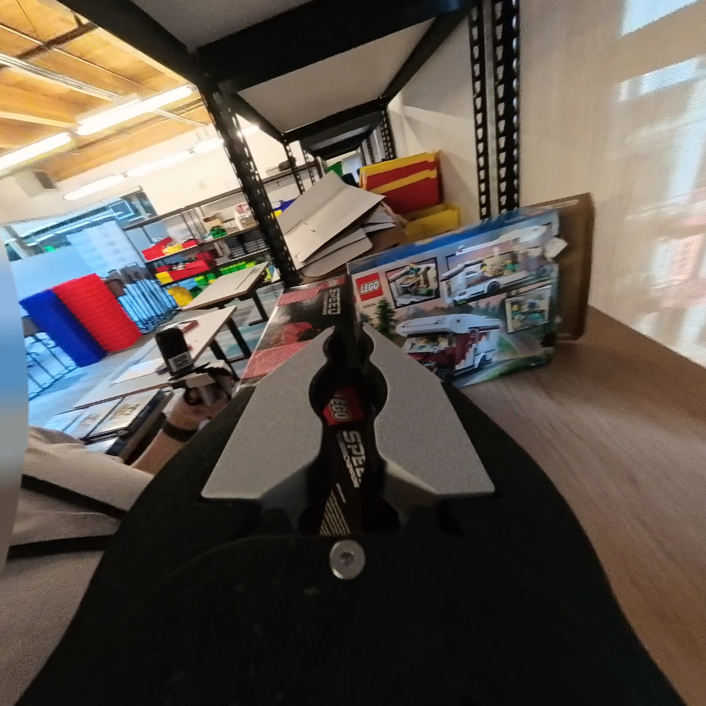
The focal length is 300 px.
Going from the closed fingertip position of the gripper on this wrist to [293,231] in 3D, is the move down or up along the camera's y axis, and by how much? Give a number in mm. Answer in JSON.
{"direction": "up", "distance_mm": 474}

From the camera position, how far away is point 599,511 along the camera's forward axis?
0.929 feet

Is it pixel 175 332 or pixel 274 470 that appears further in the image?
pixel 175 332

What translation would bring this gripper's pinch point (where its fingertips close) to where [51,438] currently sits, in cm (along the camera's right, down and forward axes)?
(-42.3, 13.4, 26.4)

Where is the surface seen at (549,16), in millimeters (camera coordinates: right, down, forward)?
(317, -543, 478)

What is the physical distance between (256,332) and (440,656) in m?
4.404

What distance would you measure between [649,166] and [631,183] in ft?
0.104

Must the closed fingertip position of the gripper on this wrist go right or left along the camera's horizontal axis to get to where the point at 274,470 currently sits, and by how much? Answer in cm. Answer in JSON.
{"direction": "left", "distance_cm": 1.7}

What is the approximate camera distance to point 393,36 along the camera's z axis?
823 mm

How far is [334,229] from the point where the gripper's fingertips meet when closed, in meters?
0.881

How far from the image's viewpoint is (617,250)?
0.465 m

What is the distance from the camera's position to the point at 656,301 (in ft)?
1.385

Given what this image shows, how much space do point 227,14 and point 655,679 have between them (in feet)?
2.611

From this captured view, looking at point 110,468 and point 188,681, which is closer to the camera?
point 188,681

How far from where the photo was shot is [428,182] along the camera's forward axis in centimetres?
119.5

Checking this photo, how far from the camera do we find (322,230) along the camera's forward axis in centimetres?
100.8

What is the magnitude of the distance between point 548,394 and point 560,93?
508mm

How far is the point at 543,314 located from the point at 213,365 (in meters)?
0.521

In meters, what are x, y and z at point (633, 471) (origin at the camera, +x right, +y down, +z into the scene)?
(0.286, 0.122, 0.303)

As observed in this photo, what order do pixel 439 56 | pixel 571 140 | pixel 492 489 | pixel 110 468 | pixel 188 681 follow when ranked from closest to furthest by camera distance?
pixel 188 681 < pixel 492 489 < pixel 110 468 < pixel 571 140 < pixel 439 56

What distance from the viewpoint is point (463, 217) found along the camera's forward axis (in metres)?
1.084

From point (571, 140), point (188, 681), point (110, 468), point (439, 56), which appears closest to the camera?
point (188, 681)

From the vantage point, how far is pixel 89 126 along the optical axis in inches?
102.97

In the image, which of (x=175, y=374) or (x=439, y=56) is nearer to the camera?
(x=175, y=374)

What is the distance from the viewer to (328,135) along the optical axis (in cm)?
206.0

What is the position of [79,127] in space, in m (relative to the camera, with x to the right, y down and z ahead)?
(-2.397, -1.977, 2.600)
